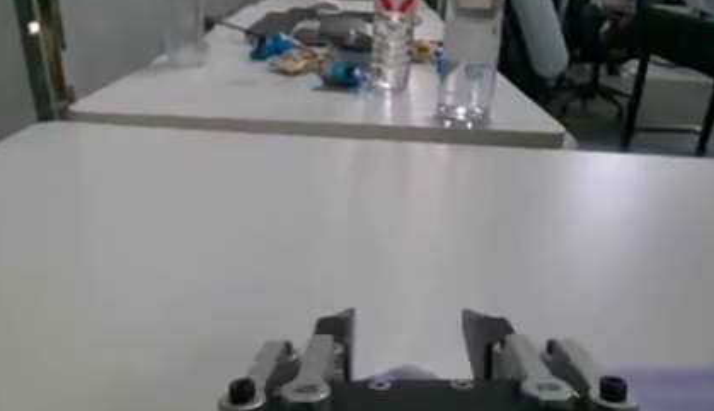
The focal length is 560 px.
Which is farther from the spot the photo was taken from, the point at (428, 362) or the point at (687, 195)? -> the point at (687, 195)
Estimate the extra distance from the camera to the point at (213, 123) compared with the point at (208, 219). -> about 0.233m
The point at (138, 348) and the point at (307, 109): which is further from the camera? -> the point at (307, 109)
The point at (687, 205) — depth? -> about 0.475m
